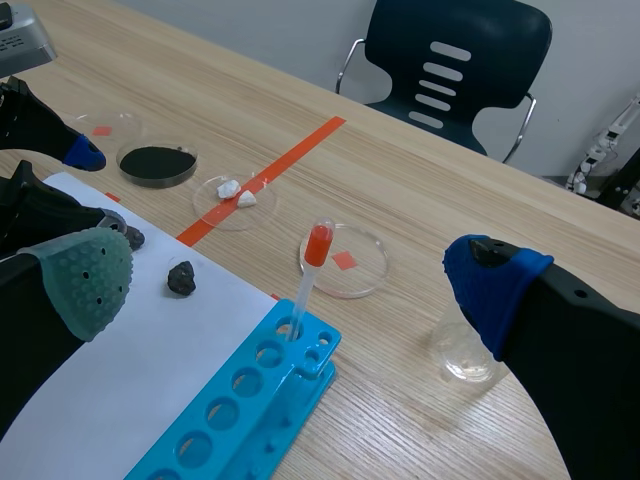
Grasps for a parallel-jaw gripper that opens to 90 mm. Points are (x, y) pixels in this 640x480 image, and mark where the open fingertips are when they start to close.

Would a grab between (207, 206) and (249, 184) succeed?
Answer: Yes

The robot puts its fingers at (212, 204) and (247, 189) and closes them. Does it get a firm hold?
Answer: Yes

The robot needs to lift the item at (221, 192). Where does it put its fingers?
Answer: [[209, 200], [247, 188]]

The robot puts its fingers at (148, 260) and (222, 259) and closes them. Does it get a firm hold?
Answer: No

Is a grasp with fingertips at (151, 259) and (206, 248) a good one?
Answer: No

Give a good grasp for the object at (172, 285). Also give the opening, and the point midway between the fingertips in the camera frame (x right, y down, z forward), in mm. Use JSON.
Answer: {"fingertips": [[156, 283], [207, 279]], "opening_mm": 43, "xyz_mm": [-129, 39, 351]}

